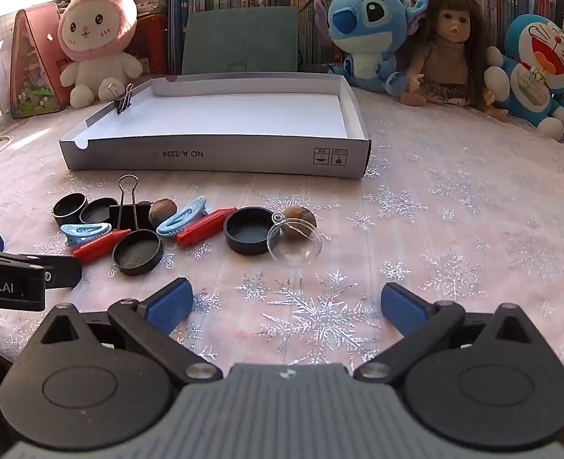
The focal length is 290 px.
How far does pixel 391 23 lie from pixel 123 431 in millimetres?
495

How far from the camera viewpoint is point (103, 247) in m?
0.171

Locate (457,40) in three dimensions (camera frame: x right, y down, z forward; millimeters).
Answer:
(290, -307, 355)

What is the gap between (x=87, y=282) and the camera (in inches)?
6.14

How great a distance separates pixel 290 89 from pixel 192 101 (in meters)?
0.142

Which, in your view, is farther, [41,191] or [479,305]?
[41,191]

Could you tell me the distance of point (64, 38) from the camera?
350mm

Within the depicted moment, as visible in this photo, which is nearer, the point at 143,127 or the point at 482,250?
the point at 482,250

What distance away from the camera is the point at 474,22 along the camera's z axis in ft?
1.074

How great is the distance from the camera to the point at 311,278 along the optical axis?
16.5cm

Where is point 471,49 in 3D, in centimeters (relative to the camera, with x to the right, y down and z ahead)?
(32.6, -30.5, 36.6)

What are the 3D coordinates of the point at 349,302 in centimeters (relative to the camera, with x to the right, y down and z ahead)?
(3.5, 3.9, 15.3)

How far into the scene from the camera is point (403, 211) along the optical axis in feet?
0.688

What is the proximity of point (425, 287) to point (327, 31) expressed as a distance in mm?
498

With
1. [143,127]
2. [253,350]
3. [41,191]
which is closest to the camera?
[253,350]

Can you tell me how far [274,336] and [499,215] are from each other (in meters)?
0.211

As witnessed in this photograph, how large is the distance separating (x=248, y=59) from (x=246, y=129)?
252mm

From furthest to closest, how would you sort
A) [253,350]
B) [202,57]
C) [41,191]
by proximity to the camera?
[202,57] > [41,191] > [253,350]

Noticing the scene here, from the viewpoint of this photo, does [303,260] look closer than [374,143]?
Yes

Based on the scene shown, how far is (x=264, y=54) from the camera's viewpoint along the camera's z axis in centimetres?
46.3

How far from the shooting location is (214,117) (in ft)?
1.103

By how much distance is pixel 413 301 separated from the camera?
0.103m

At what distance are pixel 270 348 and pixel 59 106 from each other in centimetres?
61.2
